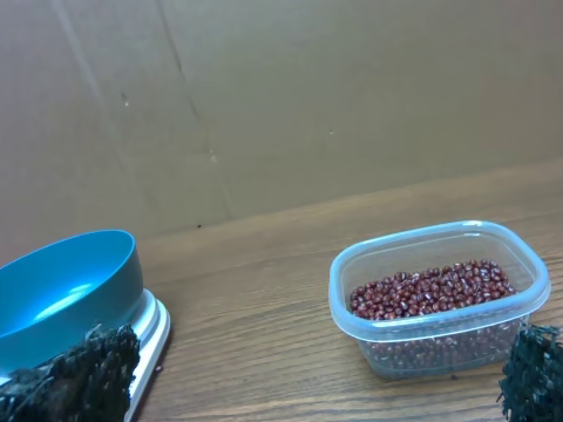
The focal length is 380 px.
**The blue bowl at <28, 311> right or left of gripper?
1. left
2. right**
1

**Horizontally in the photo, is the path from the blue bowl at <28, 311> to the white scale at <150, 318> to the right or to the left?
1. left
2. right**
2

